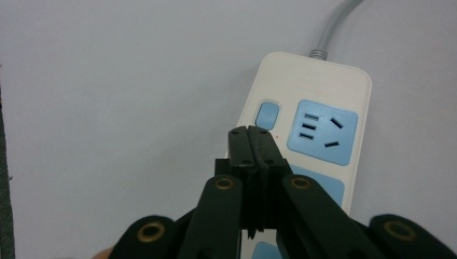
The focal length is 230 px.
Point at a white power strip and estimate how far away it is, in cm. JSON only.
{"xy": [306, 103], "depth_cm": 14.3}
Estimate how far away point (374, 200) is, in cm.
14.6
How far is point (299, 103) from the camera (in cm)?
14.4
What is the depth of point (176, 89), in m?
0.197
